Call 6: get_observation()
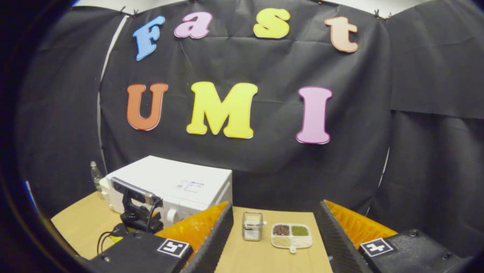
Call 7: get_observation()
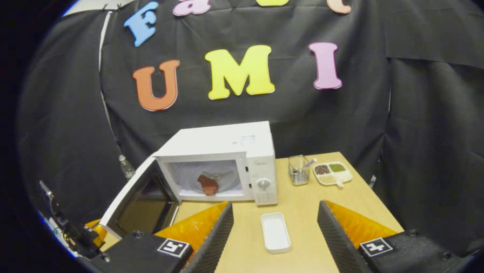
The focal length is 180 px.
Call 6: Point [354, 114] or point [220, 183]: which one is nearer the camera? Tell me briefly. point [220, 183]
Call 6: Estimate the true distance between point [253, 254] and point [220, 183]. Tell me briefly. Looks like 33.3 cm.
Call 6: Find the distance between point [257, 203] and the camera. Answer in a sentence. Its depth is about 89.9 cm.
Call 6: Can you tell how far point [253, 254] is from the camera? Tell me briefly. Roughly 48.8 cm.
